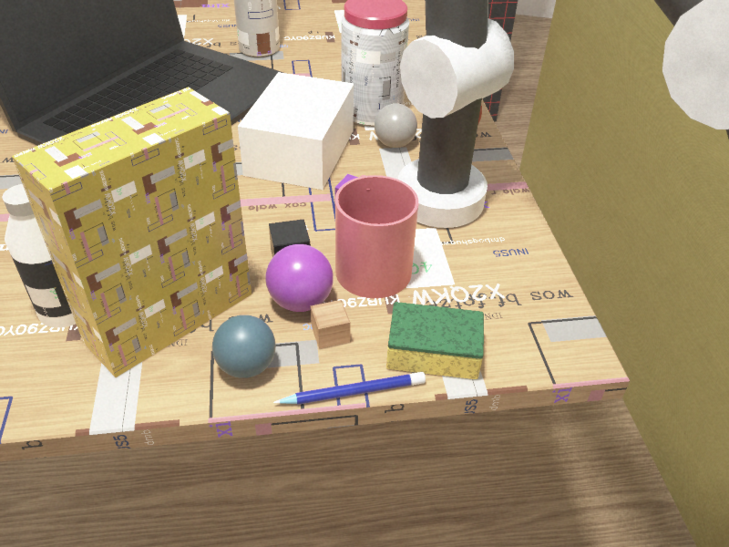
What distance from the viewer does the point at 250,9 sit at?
1040 mm

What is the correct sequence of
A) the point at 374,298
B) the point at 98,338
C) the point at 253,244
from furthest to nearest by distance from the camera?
the point at 253,244, the point at 374,298, the point at 98,338

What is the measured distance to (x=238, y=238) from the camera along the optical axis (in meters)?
0.650

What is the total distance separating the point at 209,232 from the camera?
24.32 inches

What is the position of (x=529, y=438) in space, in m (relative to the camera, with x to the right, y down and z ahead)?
(0.319, 0.318, 1.327)

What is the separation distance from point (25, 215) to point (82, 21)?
18.61 inches

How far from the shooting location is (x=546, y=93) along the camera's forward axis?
65.72 inches

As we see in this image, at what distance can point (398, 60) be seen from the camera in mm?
895

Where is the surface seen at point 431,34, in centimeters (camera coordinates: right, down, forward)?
(6.6, -23.6, 67.7)

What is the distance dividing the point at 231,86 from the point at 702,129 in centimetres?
72.8

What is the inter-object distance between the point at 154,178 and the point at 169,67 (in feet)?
1.849

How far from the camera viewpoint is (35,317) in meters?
0.678

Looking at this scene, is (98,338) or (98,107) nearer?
(98,338)

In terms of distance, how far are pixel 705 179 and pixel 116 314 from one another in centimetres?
91.1

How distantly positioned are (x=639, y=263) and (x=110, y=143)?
1.052 meters

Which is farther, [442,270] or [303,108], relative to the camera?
[303,108]

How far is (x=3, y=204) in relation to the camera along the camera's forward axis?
2.647 ft

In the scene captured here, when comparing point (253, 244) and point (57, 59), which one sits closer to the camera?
point (253, 244)

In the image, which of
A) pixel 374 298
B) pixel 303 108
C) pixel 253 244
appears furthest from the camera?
pixel 303 108

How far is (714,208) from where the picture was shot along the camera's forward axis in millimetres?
1059

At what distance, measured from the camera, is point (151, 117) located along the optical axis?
55.5 centimetres

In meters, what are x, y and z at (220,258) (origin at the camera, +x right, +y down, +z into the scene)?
(-0.135, -0.014, 0.646)

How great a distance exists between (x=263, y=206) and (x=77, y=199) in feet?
1.079
